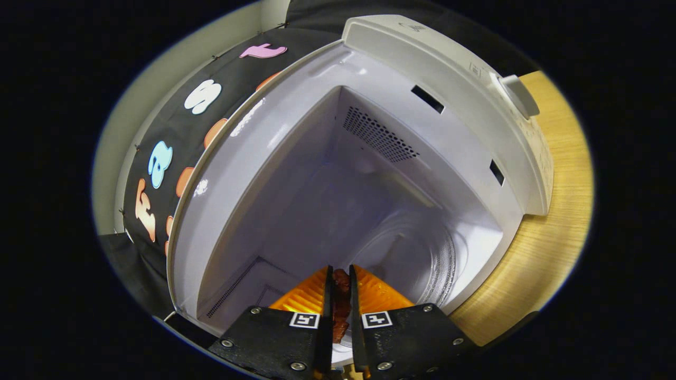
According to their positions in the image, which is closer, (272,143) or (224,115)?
(272,143)

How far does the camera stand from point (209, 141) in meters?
0.412

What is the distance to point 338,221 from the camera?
1.012ft

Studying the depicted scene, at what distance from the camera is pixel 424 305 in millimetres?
61

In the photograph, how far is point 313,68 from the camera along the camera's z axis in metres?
0.062

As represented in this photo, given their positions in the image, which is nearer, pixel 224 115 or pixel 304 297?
pixel 304 297

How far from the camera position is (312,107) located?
2.62 inches

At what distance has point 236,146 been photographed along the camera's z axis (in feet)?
0.207

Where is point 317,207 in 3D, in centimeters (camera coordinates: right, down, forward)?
(-3.9, 2.6, 30.1)

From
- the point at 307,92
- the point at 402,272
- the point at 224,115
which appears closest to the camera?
the point at 307,92

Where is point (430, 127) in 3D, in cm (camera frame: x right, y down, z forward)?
(4.9, -4.1, 7.4)

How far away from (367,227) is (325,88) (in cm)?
28.4

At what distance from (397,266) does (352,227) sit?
13.2cm

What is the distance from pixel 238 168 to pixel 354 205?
0.258m

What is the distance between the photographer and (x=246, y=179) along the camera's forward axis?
64mm

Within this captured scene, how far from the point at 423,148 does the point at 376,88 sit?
4.7cm

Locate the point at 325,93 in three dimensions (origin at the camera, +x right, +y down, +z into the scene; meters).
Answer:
(-0.007, -0.055, 0.066)

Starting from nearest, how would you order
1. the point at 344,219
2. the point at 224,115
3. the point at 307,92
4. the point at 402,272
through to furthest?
the point at 307,92
the point at 402,272
the point at 344,219
the point at 224,115

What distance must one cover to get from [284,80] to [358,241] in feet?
1.013

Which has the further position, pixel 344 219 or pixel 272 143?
pixel 344 219

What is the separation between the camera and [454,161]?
0.260 feet

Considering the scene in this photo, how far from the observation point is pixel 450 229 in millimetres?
156

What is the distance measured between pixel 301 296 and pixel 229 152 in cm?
10.2
